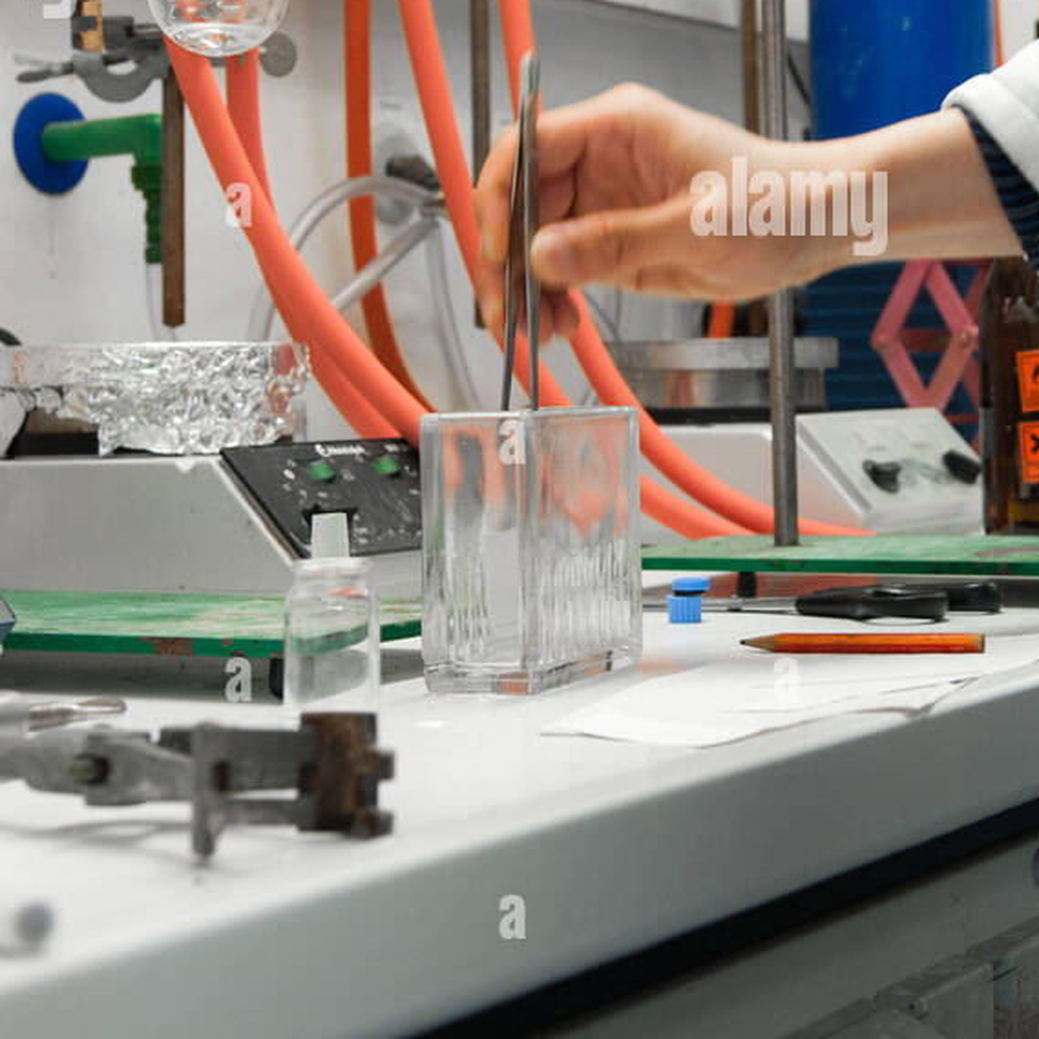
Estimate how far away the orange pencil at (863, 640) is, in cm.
83.6
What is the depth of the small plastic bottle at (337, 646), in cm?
71.4
